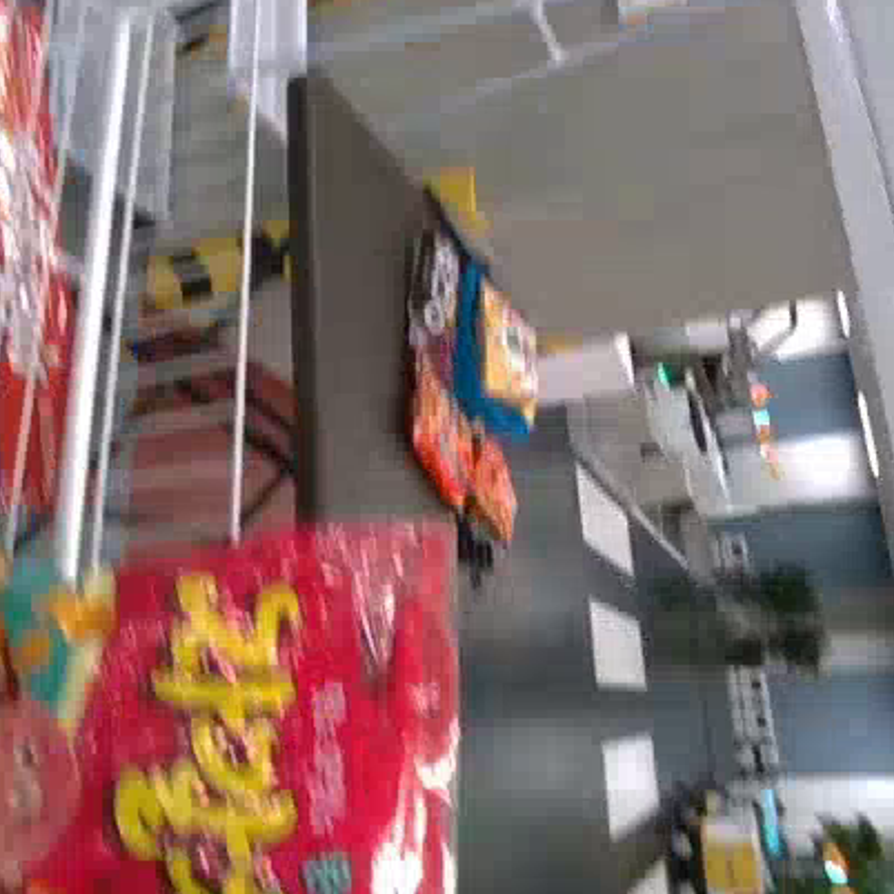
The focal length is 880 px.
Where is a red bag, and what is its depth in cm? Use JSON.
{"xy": [292, 755], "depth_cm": 27.7}
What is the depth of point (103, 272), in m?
0.447
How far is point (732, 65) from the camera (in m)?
1.475
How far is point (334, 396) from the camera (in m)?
1.120
